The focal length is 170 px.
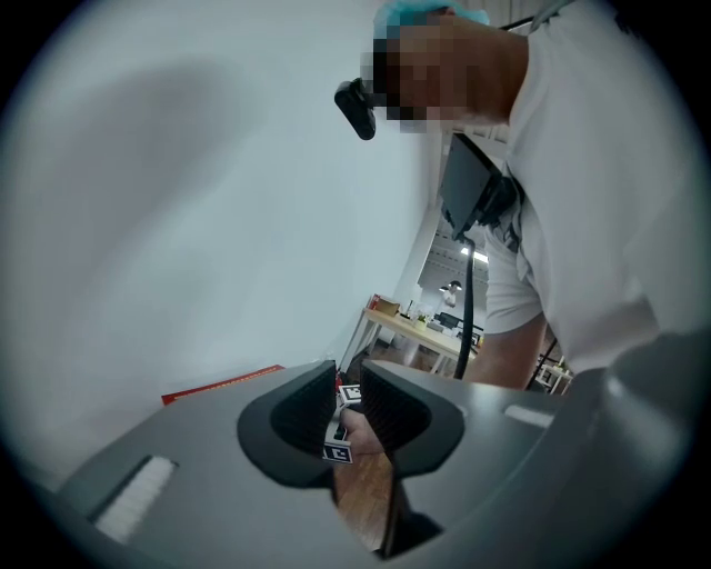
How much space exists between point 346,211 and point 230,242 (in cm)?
42.2

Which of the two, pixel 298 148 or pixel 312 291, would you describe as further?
pixel 312 291

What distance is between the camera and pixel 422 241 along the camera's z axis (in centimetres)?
193.9

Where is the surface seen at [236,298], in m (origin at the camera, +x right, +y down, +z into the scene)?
(-0.287, 0.034, 0.350)

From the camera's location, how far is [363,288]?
41.27 inches

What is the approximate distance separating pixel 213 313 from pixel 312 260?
1.099ft

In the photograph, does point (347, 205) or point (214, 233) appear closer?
point (214, 233)

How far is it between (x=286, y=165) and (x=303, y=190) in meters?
0.087

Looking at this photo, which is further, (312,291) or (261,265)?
(312,291)

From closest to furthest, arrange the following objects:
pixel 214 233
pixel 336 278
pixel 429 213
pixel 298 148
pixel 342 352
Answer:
pixel 214 233 → pixel 298 148 → pixel 336 278 → pixel 342 352 → pixel 429 213

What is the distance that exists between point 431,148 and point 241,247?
159.9 centimetres

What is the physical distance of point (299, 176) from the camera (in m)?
0.376

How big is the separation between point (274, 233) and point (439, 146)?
4.883 ft

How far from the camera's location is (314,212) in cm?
47.8

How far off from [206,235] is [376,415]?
0.376 metres

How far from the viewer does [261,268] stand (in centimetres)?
38.9

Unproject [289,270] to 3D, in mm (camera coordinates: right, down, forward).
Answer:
(-200, -40, 481)

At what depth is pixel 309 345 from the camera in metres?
0.730

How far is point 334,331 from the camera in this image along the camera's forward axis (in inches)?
36.33

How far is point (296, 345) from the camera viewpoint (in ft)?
2.092

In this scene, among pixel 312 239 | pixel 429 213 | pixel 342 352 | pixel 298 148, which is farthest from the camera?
pixel 429 213

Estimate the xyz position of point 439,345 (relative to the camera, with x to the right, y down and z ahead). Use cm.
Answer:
(55.7, 41.0, 102.3)

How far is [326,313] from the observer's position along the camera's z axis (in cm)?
76.0
